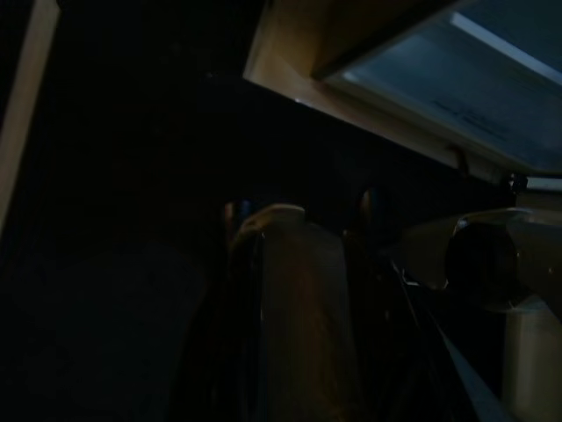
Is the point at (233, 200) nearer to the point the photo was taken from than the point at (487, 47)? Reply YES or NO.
NO

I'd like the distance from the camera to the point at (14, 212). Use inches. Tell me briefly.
The point at (14, 212) sits about 21.8in away.

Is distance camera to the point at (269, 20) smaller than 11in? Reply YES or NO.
NO

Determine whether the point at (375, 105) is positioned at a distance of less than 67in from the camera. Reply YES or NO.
YES

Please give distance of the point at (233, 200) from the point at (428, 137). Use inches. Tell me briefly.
Somewhere around 17.1in.

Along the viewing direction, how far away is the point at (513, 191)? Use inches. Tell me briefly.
31.3in.

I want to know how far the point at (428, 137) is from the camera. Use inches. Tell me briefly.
Looks like 29.8in.

